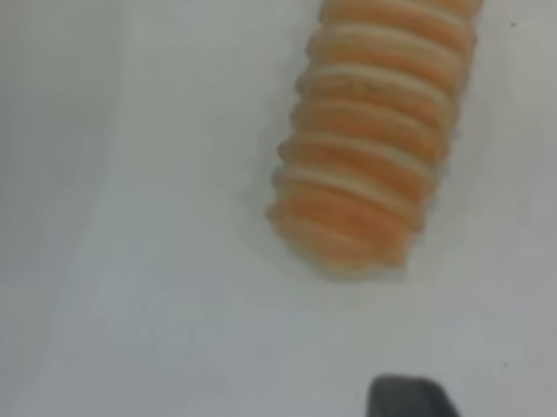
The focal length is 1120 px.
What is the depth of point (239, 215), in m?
0.45
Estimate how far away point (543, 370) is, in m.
0.41
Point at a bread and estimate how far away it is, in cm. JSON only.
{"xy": [383, 81], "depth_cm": 41.9}
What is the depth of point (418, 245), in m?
0.44
